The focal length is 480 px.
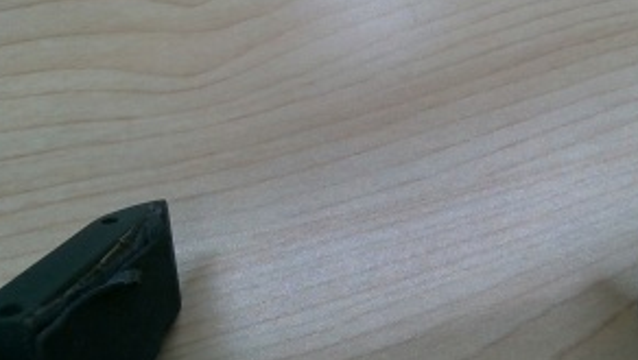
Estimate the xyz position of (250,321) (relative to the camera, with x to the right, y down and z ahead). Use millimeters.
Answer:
(-14, 29, 95)

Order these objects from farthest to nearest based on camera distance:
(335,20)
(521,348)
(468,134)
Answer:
(335,20)
(468,134)
(521,348)

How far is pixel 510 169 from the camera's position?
10.6 cm

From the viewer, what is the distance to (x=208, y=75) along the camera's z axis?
0.126 m

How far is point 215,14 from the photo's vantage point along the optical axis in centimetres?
13.6

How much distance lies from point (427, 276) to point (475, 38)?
0.067m

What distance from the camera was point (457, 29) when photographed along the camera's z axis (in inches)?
4.99

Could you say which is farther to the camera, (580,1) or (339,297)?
(580,1)

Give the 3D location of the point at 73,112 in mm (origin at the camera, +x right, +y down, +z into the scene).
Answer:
(-60, -16, 124)

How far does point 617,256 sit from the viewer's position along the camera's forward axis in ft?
0.308

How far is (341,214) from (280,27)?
58 mm

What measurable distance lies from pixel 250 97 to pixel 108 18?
0.050 m

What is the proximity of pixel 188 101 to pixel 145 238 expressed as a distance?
53 mm

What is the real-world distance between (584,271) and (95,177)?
110mm

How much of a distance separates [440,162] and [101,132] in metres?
0.081

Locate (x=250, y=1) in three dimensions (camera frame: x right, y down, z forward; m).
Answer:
(-0.019, -0.050, 0.137)

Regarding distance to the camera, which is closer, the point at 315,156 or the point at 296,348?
the point at 296,348

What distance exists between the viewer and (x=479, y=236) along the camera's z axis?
0.325 ft

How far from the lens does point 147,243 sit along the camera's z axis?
79mm

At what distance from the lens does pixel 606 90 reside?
11.4 centimetres

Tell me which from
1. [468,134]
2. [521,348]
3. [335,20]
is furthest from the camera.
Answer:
[335,20]

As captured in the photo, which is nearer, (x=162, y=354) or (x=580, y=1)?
(x=162, y=354)

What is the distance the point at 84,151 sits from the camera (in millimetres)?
118
